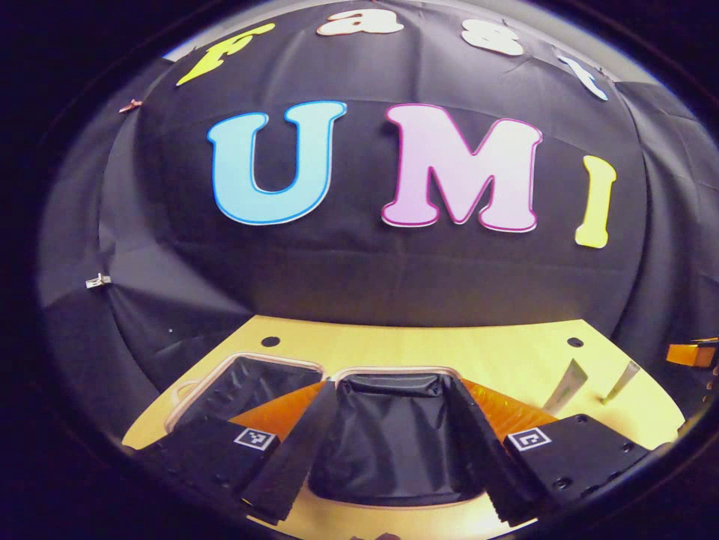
Question: Work out how far the spot at pixel 305,262 is from the camera's viewpoint.
Answer: I'd estimate 56.5 cm.

Question: Work out how far the spot at pixel 418,217 is from the camera's viewpoint.
Answer: I'd estimate 47.6 cm.

Question: Work out how far the spot at pixel 201,231 is from the camera's viewpoint.
Answer: I'd estimate 54.7 cm.

Question: Work out how far the spot at pixel 527,231 is from the camera's viewpoint.
Answer: I'd estimate 45.4 cm.

Question: Work out how far the spot at pixel 481,206 is from the camera's viewpoint.
Answer: I'd estimate 44.8 cm.

Question: Work out how far the spot at pixel 416,424 is from the camera's viewpoint.
Answer: I'd estimate 31.4 cm.

Question: Range to the spot at pixel 204,345?
Answer: It's about 64.6 cm away.

